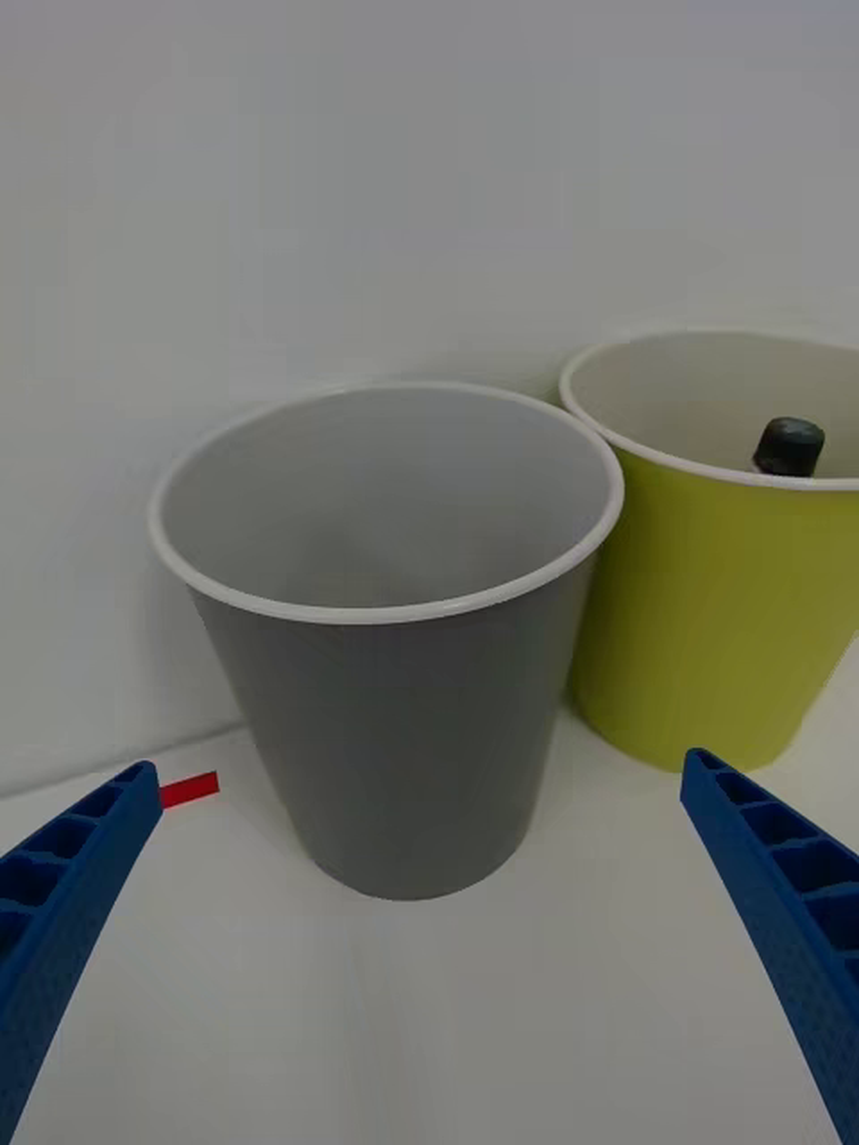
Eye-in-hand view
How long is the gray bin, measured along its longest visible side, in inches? 10.1 inches
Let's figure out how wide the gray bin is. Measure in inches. 7.1 inches
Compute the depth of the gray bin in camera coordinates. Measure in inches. 9.4 inches
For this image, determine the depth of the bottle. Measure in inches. 14.6 inches
